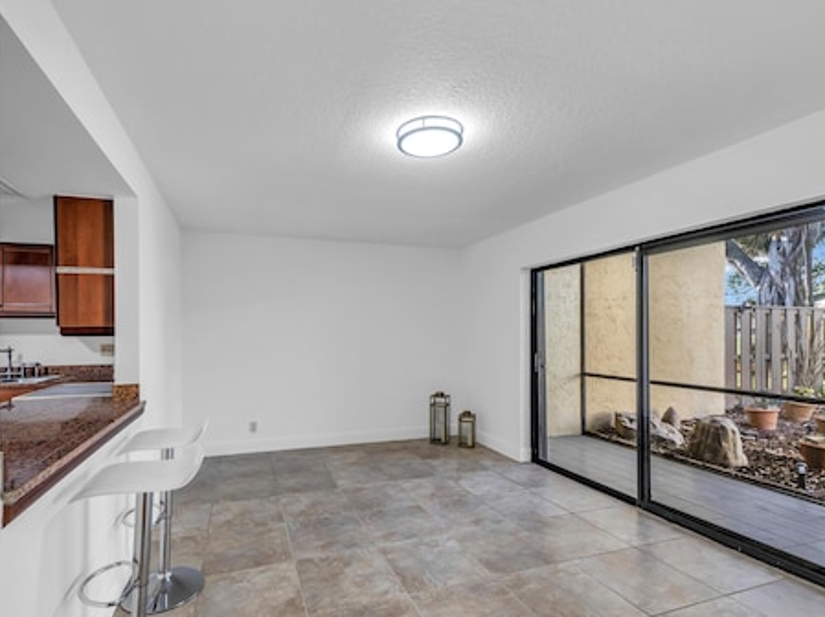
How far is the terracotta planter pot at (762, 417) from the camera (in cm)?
316.2
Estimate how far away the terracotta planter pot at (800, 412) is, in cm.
287.5
